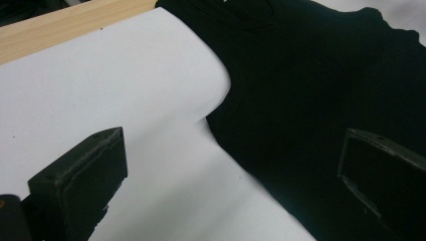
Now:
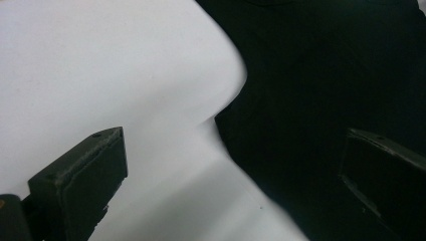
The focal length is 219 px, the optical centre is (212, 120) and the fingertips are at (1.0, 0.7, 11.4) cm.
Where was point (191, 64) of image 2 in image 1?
[188, 80]
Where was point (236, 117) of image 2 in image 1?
[222, 116]
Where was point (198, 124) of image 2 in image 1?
[194, 122]
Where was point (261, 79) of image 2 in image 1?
[242, 87]
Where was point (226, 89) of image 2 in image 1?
[216, 96]
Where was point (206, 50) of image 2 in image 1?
[200, 68]
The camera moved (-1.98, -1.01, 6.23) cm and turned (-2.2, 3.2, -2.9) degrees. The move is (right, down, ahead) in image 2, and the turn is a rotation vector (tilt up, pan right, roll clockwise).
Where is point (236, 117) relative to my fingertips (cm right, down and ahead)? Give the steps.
In image 1: (222, 116)
Lens distortion: small
Corrected for the turn = (222, 116) rotated by (2.2, -3.2, 2.9) degrees = (210, 108)
Parallax in x = 210 - 236 = -26 px
Pixels from centre = 210 - 212 = -2 px
Depth = (focal length * move right - pixels from centre * move ahead) / parallax = (219 * (-1.98) - (-2) * 6.23) / (-26) = (-433.62 - (-12.46)) / (-26) = -421.16 / (-26) = 16.2 cm
Right of the camera = (x - centre x) * depth / focal length = (236 - 212) * 16.2 / 219 = 1.8 cm
Down from the camera = (y - centre y) * depth / focal length = (117 - 120) * 16.2 / 219 = -0.2 cm
From the fingertips = (right, down, depth) - fingertips = (1.8, -0.2, 16.2) - (1.0, 0.7, 11.4) = (0.8, -0.9, 4.8) cm
Is that point where the fingertips would close? no
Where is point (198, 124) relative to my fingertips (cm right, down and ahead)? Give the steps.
In image 1: (194, 122)
Lens distortion: small
Corrected for the turn = (194, 122) rotated by (2.2, -3.2, 2.9) degrees = (182, 112)
Parallax in x = 182 - 198 = -16 px
Pixels from centre = 182 - 212 = -30 px
Depth = (focal length * move right - pixels from centre * move ahead) / parallax = (219 * (-1.98) - (-30) * 6.23) / (-16) = (-433.62 - (-186.9)) / (-16) = -246.72 / (-16) = 15.4 cm
Right of the camera = (x - centre x) * depth / focal length = (198 - 212) * 15.4 / 219 = -1.0 cm
Down from the camera = (y - centre y) * depth / focal length = (124 - 120) * 15.4 / 219 = 0.3 cm
From the fingertips = (right, down, depth) - fingertips = (-1.0, 0.3, 15.4) - (1.0, 0.7, 11.4) = (-2.0, -0.4, 4.0) cm
Is that point where the fingertips would close? no
